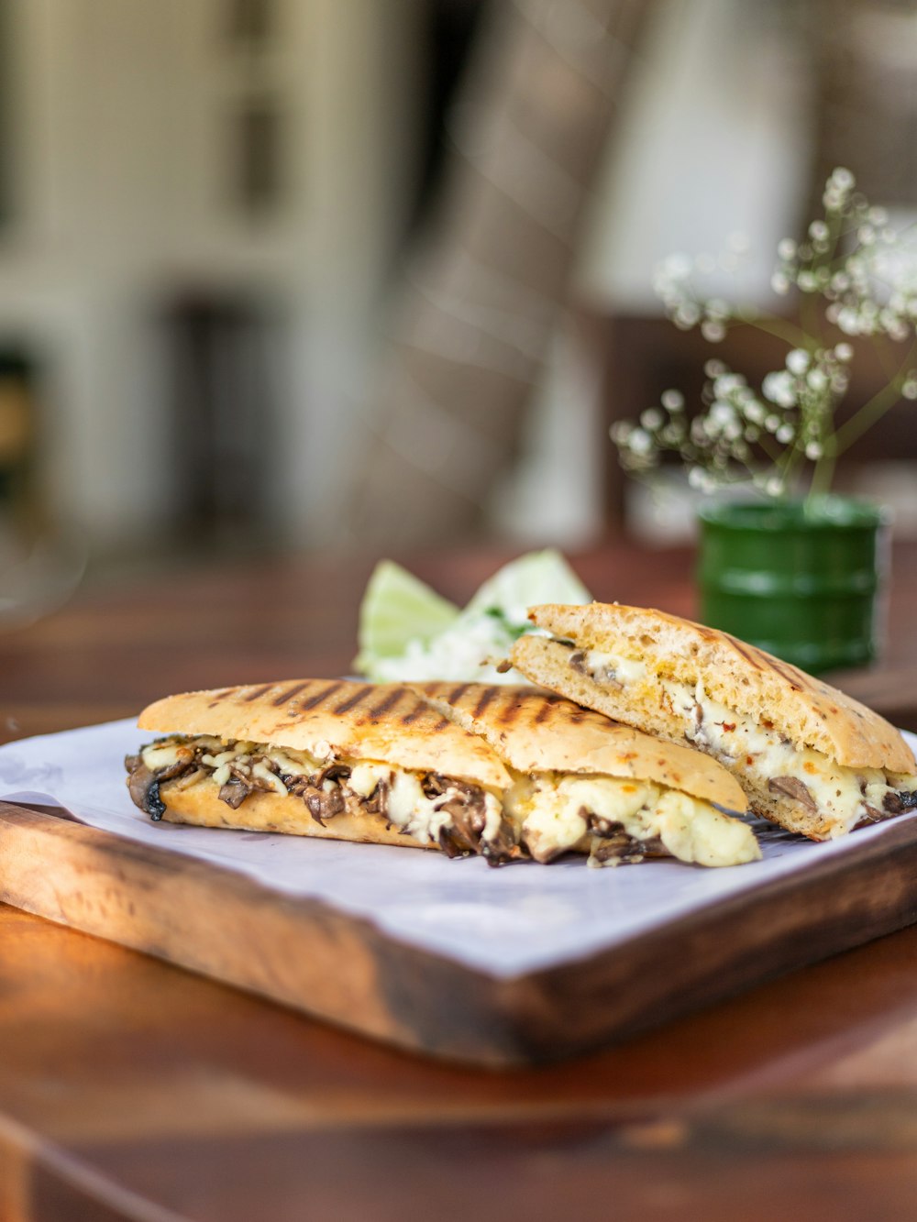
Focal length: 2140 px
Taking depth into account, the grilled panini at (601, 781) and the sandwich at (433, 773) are 1.8 inches apart.
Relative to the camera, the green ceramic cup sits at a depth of 30.8 inches.
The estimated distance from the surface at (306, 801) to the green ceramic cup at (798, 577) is 10.5 inches.
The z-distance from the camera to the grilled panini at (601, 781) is 22.5 inches.
